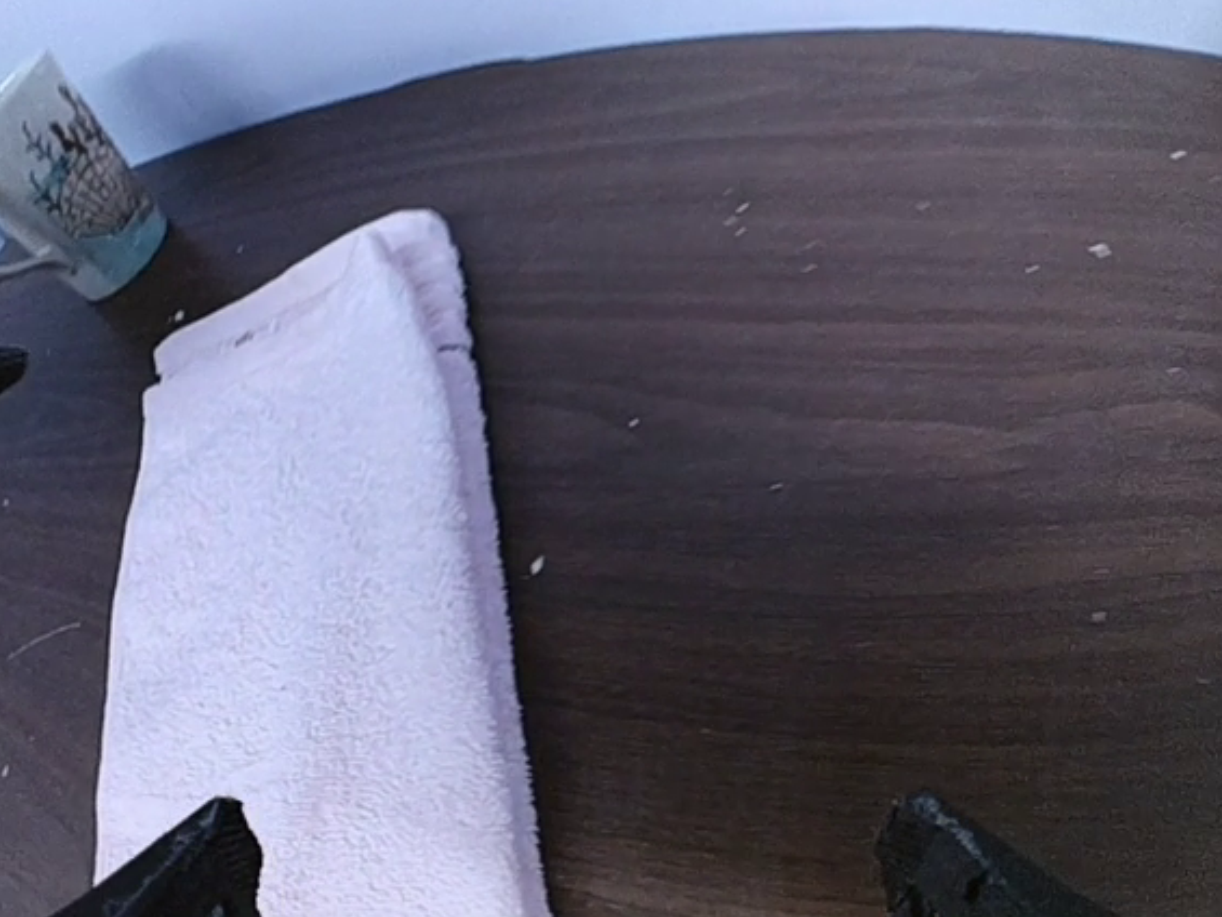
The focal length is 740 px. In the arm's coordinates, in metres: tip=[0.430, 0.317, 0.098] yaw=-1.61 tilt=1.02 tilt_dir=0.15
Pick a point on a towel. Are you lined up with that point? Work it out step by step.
Towel: pixel (312, 649)
Where the gripper would land if it went straight down: (676, 858)
Error right in the image ≈ -0.098 m
Error up in the image ≈ 0.058 m
Image right, in the arm's axes = (cos(yaw), sin(yaw)) = (cos(-1.61), sin(-1.61)) = (-0.039, -0.999)
Image up, in the arm's axes = (-sin(yaw), cos(yaw)) = (0.999, -0.039)
Move = error right × image right + error up × image up = -0.098 × (-0.039, -0.999) + 0.058 × (0.999, -0.039) = (0.062, 0.096) m
Target = tip + move = (0.430, 0.317) + (0.062, 0.096) = (0.492, 0.413) m
Length of the move = √(0.062² + 0.096²) = 0.114 m
Lined up (within 0.02 m)? 0.114 ≥ 0.02, so no
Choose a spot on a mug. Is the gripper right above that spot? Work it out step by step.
Mug: pixel (46, 174)
Where the gripper would land if it went straight down: (676, 858)
Error right in the image ≈ -0.280 m
Error up in the image ≈ 0.292 m
Image right, in the arm's axes = (cos(yaw), sin(yaw)) = (cos(-1.61), sin(-1.61)) = (-0.039, -0.999)
Image up, in the arm's axes = (-sin(yaw), cos(yaw)) = (0.999, -0.039)
Move = error right × image right + error up × image up = -0.280 × (-0.039, -0.999) + 0.292 × (0.999, -0.039) = (0.303, 0.268) m
Target = tip + move = (0.430, 0.317) + (0.303, 0.268) = (0.733, 0.585) m
Length of the move = √(0.303² + 0.268²) = 0.405 m
Lined up (within 0.02 m)? 0.405 ≥ 0.02, so no
